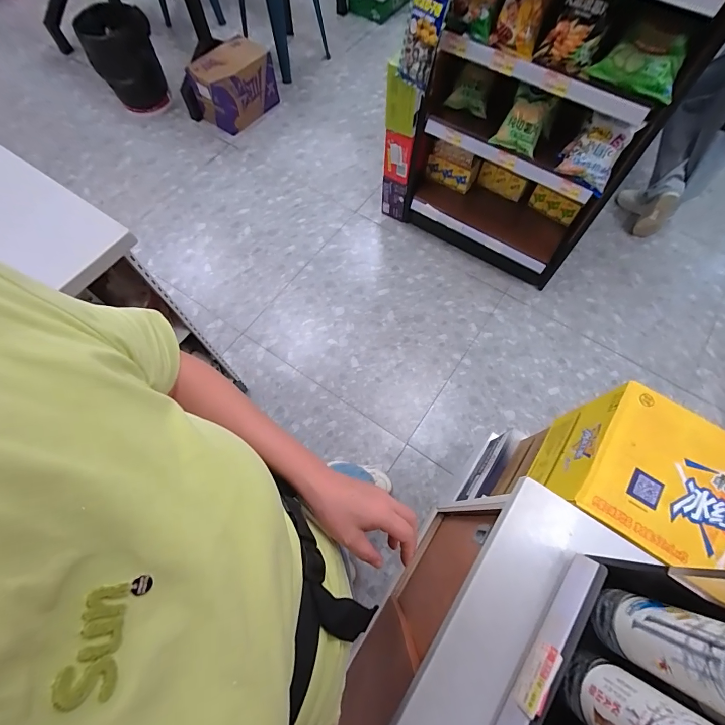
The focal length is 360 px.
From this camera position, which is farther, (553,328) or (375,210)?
(375,210)

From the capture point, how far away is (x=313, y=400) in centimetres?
136.7

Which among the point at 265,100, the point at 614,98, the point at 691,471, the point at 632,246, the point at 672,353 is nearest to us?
the point at 691,471

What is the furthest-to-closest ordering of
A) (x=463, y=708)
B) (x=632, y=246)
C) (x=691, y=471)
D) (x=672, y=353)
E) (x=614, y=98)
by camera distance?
1. (x=632, y=246)
2. (x=672, y=353)
3. (x=614, y=98)
4. (x=691, y=471)
5. (x=463, y=708)

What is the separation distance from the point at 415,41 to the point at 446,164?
18.65 inches

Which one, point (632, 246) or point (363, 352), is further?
point (632, 246)

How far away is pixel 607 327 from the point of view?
4.905 feet

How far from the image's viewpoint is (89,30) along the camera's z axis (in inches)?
68.68

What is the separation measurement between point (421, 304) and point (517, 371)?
0.478 m

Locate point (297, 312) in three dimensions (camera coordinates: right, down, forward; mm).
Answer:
(-268, -203, 1521)

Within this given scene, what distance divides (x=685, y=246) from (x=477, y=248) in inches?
44.08

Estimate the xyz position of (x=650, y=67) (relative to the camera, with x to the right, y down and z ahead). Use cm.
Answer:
(76.1, -77.5, 95.7)

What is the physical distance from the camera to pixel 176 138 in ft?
6.588

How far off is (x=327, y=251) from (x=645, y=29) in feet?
3.980

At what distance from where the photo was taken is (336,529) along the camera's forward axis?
365 millimetres

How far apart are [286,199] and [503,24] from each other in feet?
3.503

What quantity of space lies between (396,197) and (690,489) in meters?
1.519

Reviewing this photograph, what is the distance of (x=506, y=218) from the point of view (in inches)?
60.91

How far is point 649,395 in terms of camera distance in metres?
0.503

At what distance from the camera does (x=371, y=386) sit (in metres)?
1.390

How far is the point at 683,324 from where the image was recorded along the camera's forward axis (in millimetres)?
1512

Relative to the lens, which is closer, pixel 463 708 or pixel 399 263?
pixel 463 708

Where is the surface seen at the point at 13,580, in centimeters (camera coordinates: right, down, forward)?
(-12.9, 8.1, 13.5)
